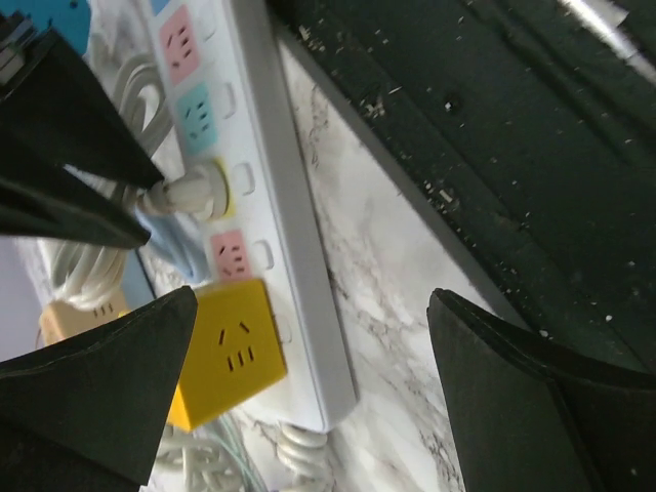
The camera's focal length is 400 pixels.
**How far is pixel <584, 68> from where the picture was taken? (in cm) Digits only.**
13.3

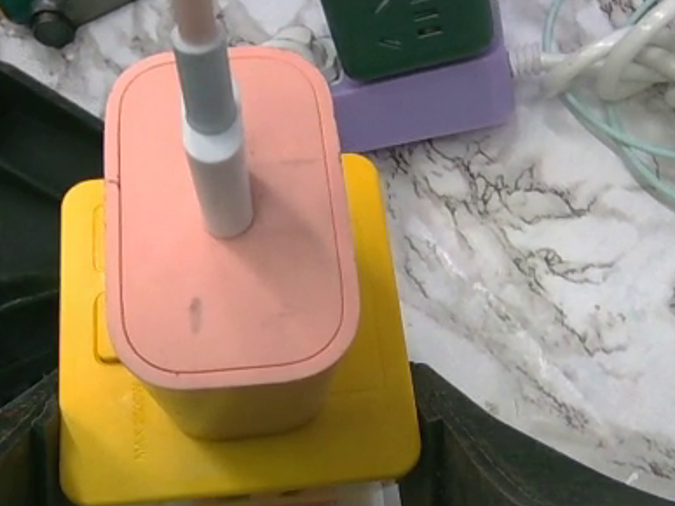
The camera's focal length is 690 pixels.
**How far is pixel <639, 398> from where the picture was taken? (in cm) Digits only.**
24.5

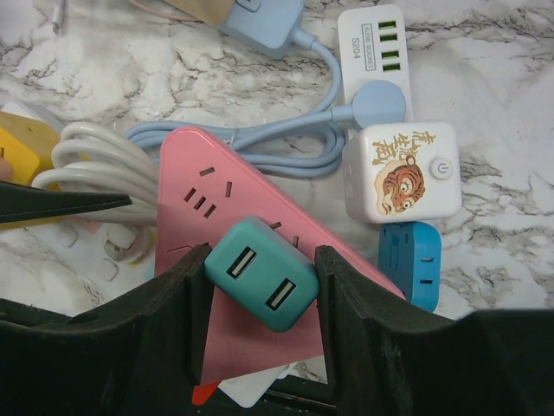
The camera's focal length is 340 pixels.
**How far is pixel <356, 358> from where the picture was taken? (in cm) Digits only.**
7.0

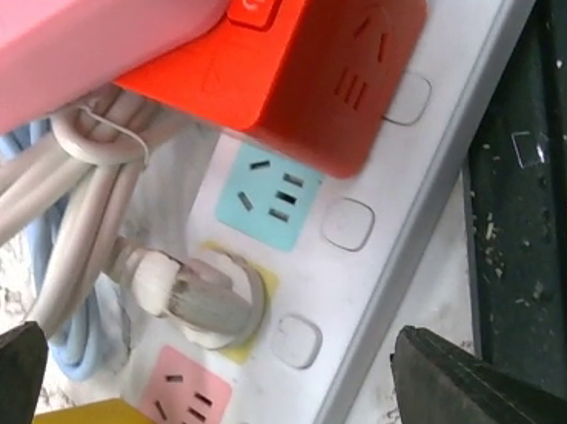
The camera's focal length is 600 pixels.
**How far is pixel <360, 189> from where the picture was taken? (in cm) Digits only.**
19.3

